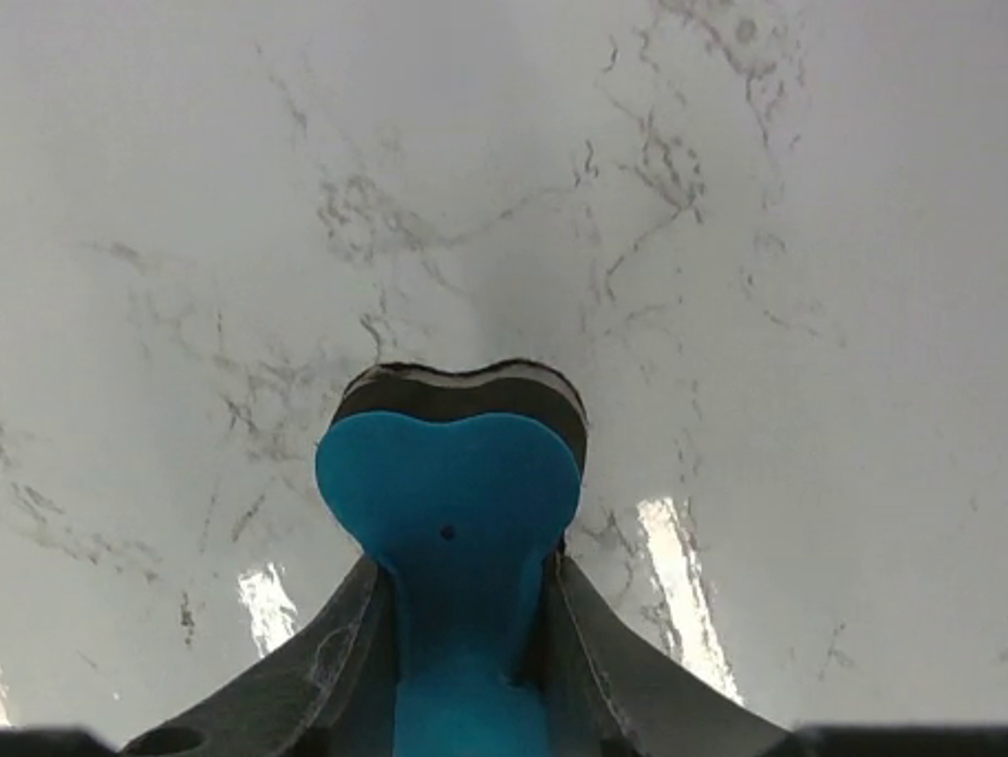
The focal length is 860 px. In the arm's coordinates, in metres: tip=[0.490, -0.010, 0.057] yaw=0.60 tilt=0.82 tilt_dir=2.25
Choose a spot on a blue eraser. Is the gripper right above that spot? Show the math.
Blue eraser: at (448, 508)
Where the gripper would land: (470, 575)
Error right in the picture ≈ 0.000 m
Error up in the picture ≈ 0.014 m
Picture right, in the arm's axes = (cos(yaw), sin(yaw)) = (cos(0.60), sin(0.60)) = (0.825, 0.565)
Picture up, in the arm's axes = (-sin(yaw), cos(yaw)) = (-0.565, 0.825)
Move = error right × picture right + error up × picture up = 0.000 × (0.825, 0.565) + 0.014 × (-0.565, 0.825) = (-0.008, 0.012) m
Target = tip + move = (0.490, -0.010) + (-0.008, 0.012) = (0.482, 0.002) m
Distance to move = √((-0.008)² + 0.012²) = 0.014 m
Lined up (within 0.02 m)? 0.014 < 0.02, so yes
